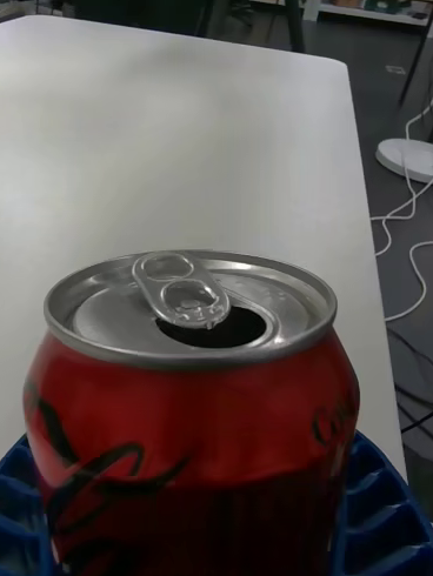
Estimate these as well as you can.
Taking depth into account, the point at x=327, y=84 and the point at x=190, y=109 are twenty-seven centimetres apart.
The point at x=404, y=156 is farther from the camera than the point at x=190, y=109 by one hundred eighty-four centimetres.
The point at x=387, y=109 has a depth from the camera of three hundred nine centimetres.
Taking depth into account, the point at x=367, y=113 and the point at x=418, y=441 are two hundred forty-four centimetres apart.
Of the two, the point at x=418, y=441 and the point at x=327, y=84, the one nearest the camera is the point at x=327, y=84.
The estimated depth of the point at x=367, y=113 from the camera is three hundred centimetres.
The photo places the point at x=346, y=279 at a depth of thirty-two centimetres.
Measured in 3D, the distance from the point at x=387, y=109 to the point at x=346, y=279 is three hundred nineteen centimetres.
